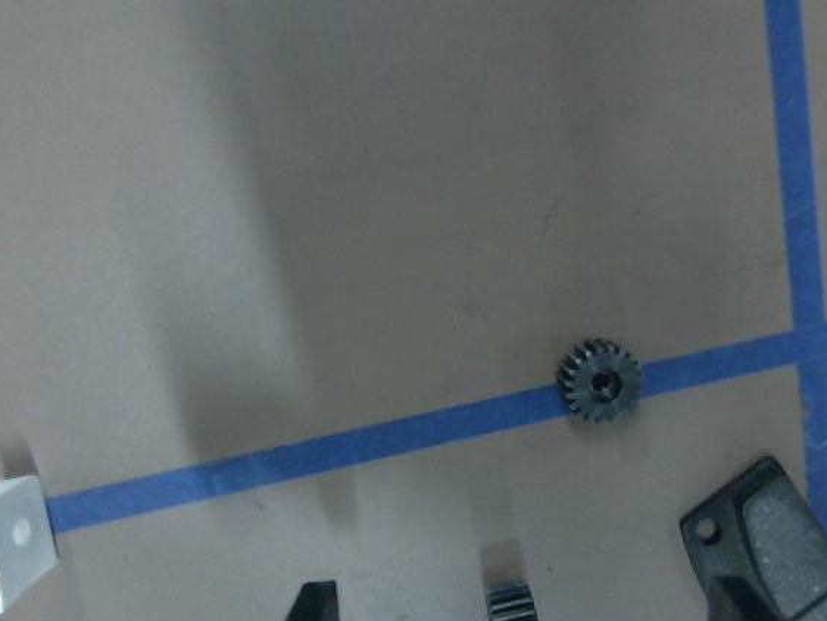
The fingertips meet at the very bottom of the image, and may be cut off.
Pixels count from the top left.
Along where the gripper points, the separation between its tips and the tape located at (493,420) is 3.3 centimeters.
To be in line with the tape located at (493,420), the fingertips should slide 0.5 centimeters left.
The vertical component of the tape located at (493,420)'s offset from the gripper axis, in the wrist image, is 3.6 centimeters up.
